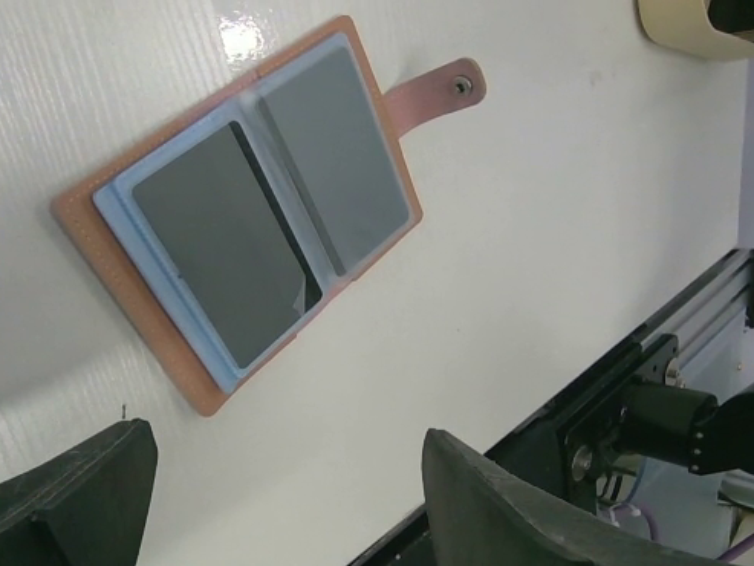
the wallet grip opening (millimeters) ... 100
